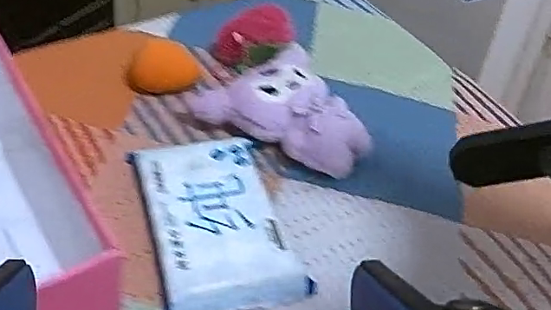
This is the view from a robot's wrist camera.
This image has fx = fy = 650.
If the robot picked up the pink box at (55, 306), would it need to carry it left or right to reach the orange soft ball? right
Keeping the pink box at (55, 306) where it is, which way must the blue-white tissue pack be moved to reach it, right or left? left
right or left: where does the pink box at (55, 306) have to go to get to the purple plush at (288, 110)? right
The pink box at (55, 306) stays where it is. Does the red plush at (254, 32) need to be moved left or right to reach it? left
